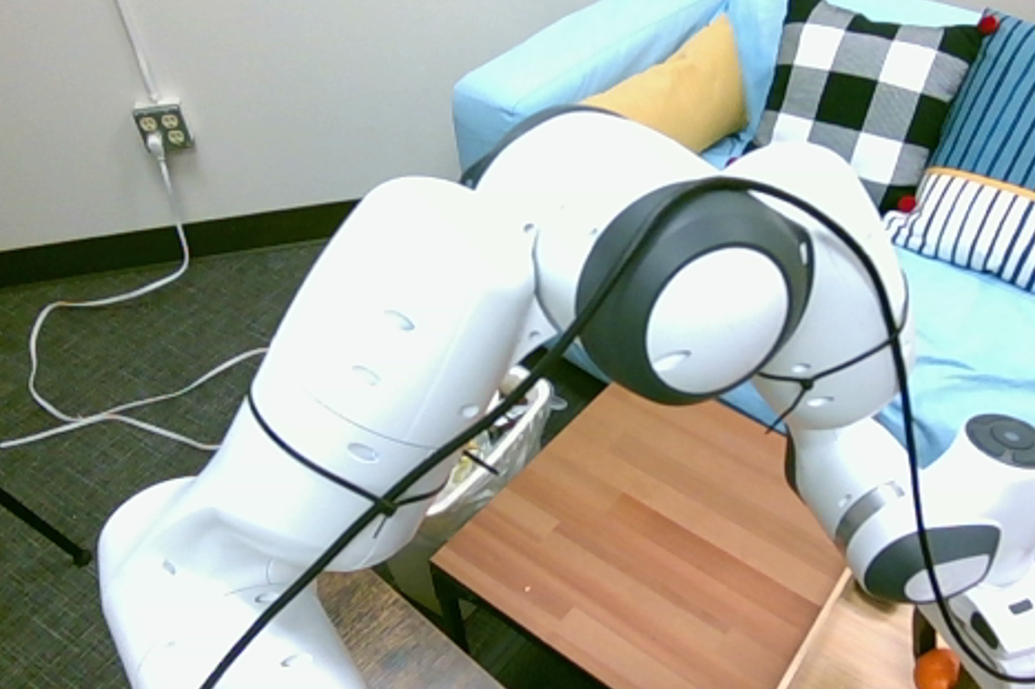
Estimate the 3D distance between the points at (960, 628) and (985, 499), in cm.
19.5
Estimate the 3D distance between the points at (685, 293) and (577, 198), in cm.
8.2
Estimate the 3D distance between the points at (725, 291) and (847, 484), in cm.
39.3
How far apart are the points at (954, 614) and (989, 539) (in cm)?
17.4
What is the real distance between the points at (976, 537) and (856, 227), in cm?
32.0
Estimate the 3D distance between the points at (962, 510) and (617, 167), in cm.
41.9
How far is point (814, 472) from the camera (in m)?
0.74
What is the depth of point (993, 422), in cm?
68.6
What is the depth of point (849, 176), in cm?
46.4
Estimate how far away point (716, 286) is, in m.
0.37
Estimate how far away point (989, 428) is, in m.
0.68
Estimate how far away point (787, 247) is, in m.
0.40
